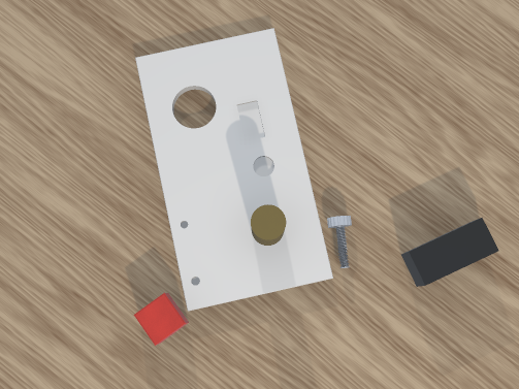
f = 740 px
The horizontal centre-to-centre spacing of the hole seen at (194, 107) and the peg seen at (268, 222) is 0.12 meters.
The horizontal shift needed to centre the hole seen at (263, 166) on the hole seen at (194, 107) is 0.08 meters.
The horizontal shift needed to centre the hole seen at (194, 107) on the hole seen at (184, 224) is 0.10 meters.
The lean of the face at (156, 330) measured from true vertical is 90°.
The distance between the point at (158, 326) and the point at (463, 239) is 0.24 meters.
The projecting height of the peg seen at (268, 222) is 0.05 meters.
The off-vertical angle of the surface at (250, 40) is 90°.
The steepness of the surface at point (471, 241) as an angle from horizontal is 0°.
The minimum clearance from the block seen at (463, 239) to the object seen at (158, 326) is 0.18 meters.
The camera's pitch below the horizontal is 82°.
